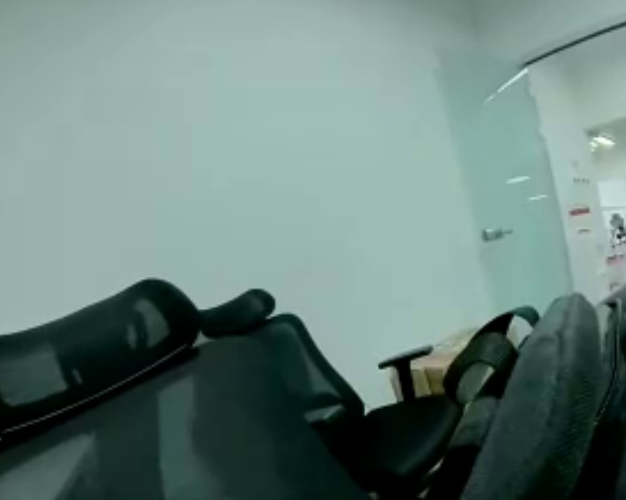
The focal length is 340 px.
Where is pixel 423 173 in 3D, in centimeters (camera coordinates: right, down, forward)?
(65.3, -50.5, 219.8)

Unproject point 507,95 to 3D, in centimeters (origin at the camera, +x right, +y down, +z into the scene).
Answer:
(145.4, -138.5, 264.3)

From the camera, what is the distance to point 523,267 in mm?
2371

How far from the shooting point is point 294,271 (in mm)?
1713

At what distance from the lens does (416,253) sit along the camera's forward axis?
204.4 centimetres

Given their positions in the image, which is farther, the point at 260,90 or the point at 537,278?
the point at 537,278

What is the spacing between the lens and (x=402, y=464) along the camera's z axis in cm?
77.4

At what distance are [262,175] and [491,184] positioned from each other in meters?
1.631

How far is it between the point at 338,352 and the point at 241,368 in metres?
1.163

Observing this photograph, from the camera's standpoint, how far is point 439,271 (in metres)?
2.087

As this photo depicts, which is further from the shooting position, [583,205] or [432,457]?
[583,205]

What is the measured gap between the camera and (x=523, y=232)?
95.35 inches

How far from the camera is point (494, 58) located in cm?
272.5

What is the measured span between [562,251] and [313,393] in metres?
2.425

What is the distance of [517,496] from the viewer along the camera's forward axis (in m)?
0.060

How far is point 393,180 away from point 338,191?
385 mm

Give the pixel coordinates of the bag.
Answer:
(542, 411)

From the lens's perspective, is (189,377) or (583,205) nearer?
(189,377)
